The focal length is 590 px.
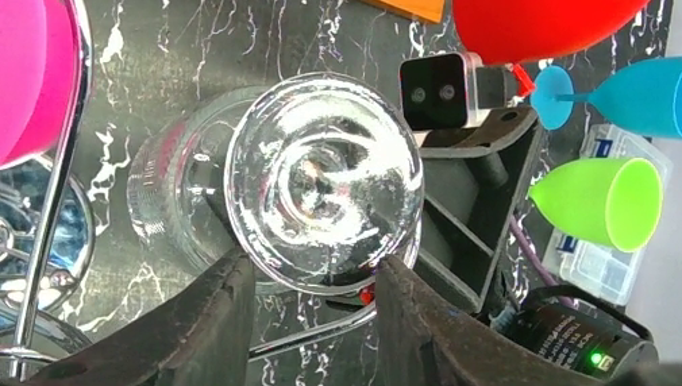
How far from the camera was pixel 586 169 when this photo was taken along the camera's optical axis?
54.0 centimetres

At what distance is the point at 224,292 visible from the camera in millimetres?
111

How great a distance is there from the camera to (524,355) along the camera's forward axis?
84mm

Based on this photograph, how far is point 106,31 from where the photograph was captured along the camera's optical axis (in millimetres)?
428

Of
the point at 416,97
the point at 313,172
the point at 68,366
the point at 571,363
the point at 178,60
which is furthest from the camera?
the point at 178,60

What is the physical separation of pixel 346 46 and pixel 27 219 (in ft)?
1.00

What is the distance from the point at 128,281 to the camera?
1.509 ft

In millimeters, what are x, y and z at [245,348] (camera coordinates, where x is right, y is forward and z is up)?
(-22, 132, -35)

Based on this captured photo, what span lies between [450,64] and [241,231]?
20.5 centimetres

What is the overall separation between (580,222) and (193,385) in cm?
50.9

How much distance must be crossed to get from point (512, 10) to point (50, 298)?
373mm

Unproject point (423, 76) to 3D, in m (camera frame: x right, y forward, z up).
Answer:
(0.045, 0.323, 0.064)

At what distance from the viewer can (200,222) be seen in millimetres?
169

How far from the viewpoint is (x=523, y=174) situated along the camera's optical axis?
0.25m

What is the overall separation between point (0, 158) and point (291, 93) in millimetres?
68

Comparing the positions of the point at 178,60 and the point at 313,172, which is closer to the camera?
the point at 313,172

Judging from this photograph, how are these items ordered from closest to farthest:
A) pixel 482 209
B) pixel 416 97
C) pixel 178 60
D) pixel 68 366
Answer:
pixel 68 366, pixel 482 209, pixel 416 97, pixel 178 60

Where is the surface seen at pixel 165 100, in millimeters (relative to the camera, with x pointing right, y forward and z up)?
(-139, 457, 73)

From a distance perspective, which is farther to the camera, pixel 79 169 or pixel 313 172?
pixel 79 169

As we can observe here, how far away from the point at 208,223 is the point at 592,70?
683 mm

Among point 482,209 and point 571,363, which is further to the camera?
point 571,363

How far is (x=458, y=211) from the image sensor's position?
233mm

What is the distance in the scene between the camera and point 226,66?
0.48 meters
